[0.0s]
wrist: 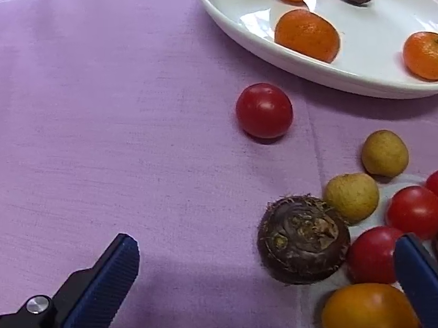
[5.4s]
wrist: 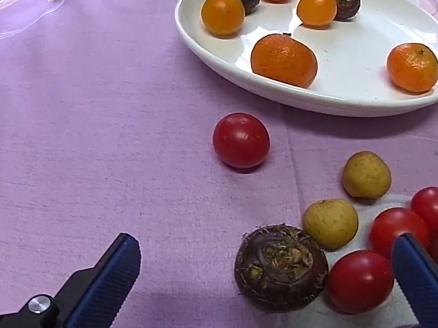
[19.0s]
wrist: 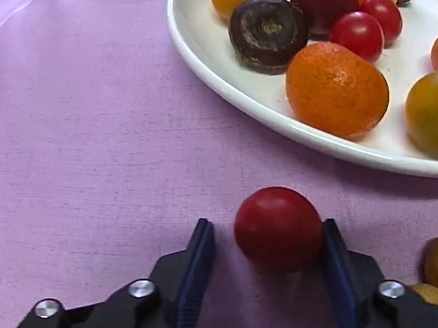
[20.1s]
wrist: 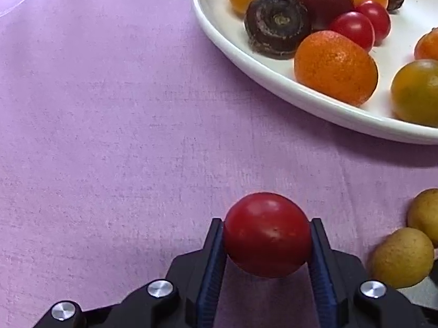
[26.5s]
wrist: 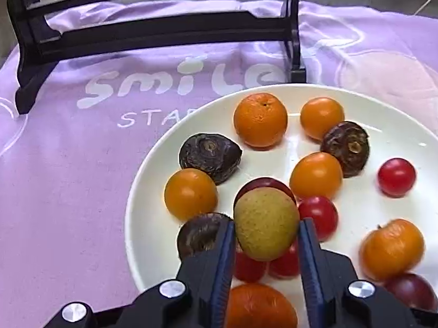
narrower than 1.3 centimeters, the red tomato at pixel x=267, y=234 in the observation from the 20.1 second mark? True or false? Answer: false
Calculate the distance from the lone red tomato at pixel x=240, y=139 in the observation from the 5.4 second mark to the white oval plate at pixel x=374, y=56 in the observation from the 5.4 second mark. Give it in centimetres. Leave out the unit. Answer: 16.6
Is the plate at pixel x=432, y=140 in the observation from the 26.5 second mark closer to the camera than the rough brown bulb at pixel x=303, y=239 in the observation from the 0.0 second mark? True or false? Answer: false
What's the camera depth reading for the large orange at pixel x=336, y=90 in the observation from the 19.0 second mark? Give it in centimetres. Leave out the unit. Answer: 11.8
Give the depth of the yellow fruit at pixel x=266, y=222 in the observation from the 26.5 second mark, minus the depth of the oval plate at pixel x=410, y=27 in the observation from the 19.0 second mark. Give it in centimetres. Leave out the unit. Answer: -9.4
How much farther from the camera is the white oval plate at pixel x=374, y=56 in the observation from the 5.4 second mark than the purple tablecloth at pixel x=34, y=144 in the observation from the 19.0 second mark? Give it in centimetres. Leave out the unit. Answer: 12.4
